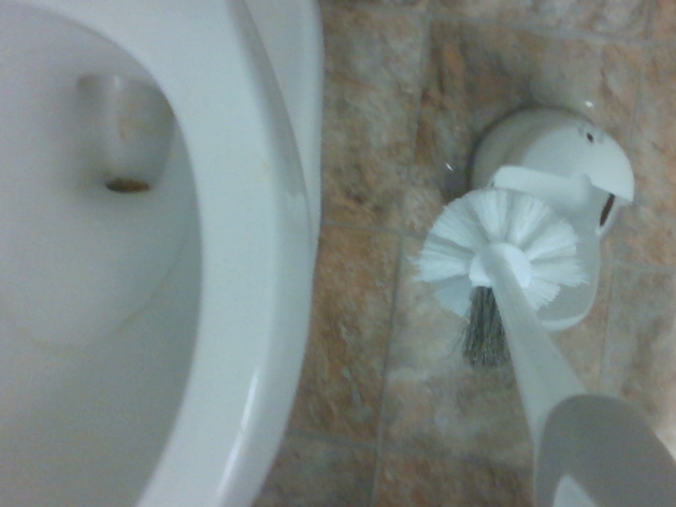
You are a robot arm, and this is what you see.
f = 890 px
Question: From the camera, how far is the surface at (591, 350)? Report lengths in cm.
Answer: 81.6

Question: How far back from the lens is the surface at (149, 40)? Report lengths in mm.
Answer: 440

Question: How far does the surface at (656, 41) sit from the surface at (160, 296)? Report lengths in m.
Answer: 0.488

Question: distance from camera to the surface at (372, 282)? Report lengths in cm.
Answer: 82.8

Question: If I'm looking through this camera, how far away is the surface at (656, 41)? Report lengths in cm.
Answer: 78.3

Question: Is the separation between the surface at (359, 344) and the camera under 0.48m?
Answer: no

